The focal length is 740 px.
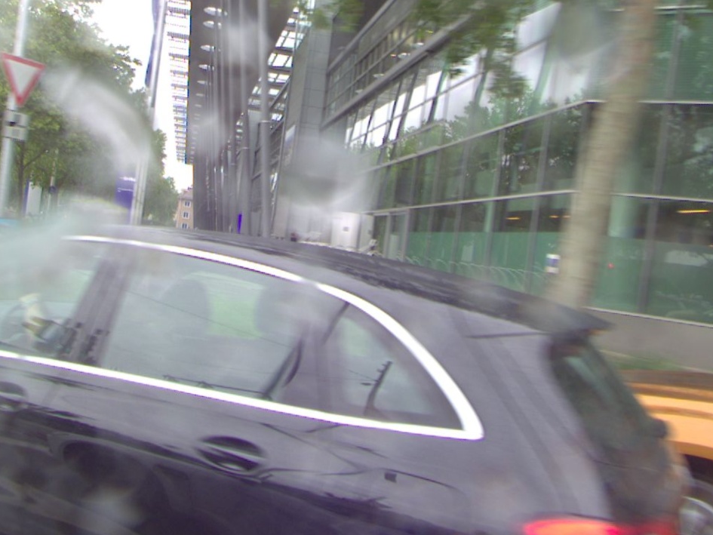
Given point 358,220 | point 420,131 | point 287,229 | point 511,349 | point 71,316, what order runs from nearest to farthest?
point 511,349 < point 71,316 < point 420,131 < point 358,220 < point 287,229

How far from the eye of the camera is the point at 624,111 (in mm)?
8222

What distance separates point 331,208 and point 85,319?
41.8 meters

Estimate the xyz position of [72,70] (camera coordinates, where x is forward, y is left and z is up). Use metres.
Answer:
(36.24, 14.52, 9.69)

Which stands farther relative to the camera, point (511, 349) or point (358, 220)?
point (358, 220)

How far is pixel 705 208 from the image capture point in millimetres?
16746

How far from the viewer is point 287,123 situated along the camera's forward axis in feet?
193

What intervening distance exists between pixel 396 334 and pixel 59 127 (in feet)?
114

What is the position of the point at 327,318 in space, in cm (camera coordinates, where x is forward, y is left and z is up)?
(227, 9, -15)

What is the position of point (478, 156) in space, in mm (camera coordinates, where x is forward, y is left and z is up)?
(68959, -10636, 9596)

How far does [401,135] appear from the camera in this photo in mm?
31742

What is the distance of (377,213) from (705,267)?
18307 mm

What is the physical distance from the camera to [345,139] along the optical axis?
5129cm

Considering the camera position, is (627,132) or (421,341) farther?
(627,132)

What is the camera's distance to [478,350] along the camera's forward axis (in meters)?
1.96

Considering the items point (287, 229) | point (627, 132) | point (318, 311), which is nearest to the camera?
point (318, 311)

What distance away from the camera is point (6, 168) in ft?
171

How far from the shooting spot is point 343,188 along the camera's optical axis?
41.9 m

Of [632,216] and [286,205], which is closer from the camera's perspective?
[632,216]

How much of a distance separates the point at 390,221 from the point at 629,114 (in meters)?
23.6

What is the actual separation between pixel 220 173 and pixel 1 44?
45.6 meters

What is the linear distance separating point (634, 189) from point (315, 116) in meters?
36.0

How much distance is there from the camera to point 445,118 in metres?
26.7
